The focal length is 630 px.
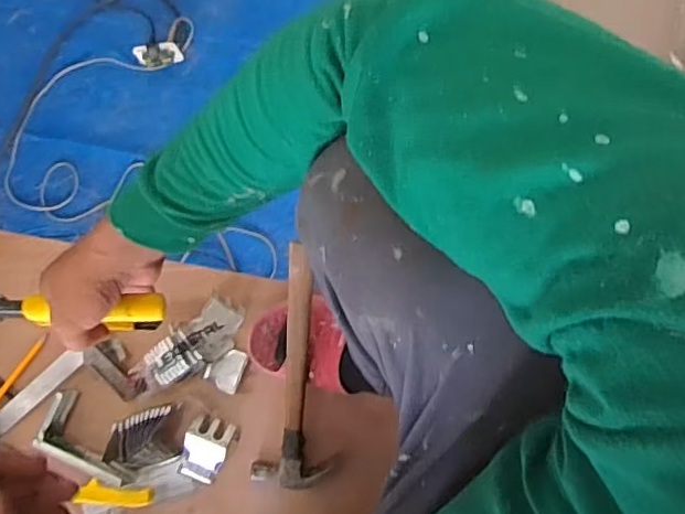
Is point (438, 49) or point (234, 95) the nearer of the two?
point (438, 49)

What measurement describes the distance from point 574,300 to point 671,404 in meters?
0.044

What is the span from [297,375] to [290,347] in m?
0.035

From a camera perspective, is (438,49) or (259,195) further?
(259,195)

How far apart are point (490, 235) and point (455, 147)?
0.037 metres

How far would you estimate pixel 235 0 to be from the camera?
162.8cm

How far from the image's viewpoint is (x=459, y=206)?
24.9 centimetres

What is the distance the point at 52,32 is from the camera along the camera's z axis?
173.4 centimetres

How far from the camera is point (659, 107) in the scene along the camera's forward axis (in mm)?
209

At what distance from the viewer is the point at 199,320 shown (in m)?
0.825

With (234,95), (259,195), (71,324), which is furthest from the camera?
(71,324)

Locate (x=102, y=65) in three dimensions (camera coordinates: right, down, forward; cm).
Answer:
(-61.9, -49.3, 162.2)

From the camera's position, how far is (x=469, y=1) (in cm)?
26.8

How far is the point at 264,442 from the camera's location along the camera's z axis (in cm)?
81.4

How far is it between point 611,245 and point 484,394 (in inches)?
7.90

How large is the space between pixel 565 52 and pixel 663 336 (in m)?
0.123

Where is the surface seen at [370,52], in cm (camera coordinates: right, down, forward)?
(1.2, -9.3, 28.6)

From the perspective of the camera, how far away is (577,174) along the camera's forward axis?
0.209m

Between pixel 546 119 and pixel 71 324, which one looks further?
pixel 71 324

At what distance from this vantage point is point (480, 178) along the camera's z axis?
23.7 centimetres

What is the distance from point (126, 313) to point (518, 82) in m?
0.372

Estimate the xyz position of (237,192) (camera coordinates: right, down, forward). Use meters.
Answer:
(-0.066, -0.041, 0.398)

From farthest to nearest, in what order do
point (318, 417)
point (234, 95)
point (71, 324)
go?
point (318, 417) → point (71, 324) → point (234, 95)
